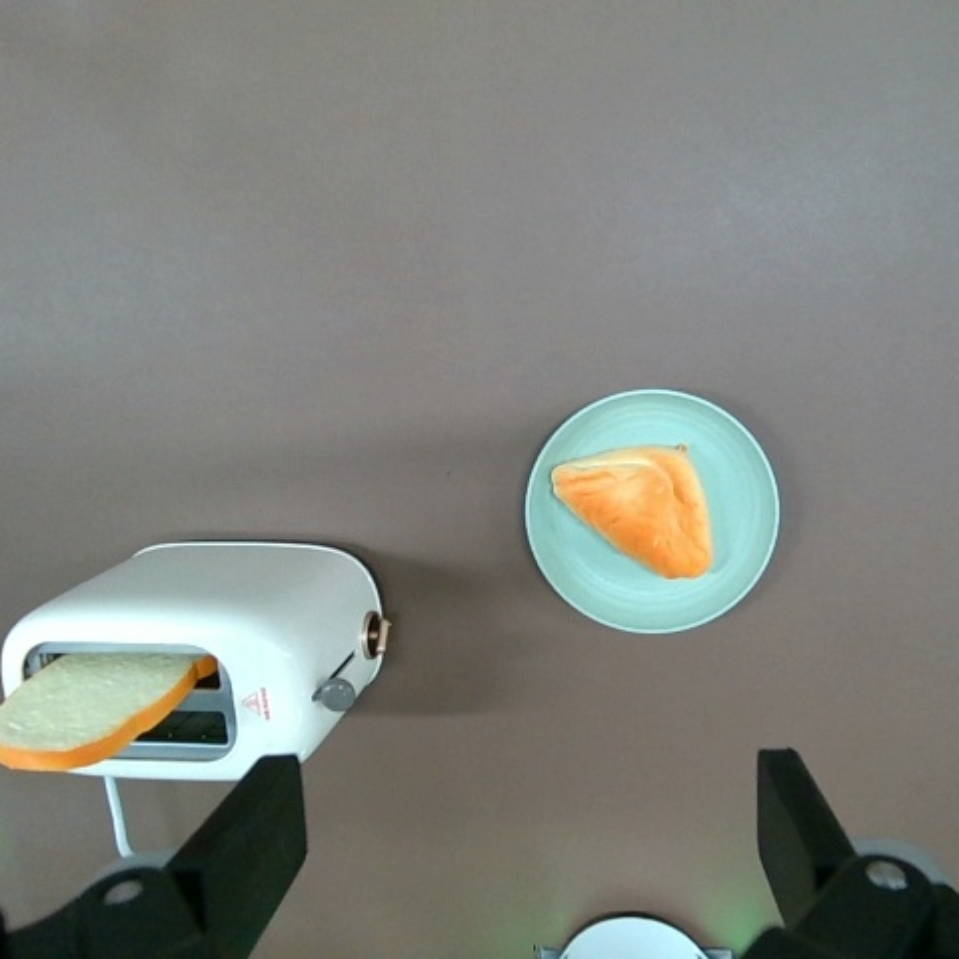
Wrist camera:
Identify whether the toaster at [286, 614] is left or right of the gripper in the image. Reply in plain English.
Pretty sure it's left.
The toaster: still ahead of the fingertips after they advance 9.4 inches in the direction they face? Yes or no?
Yes.
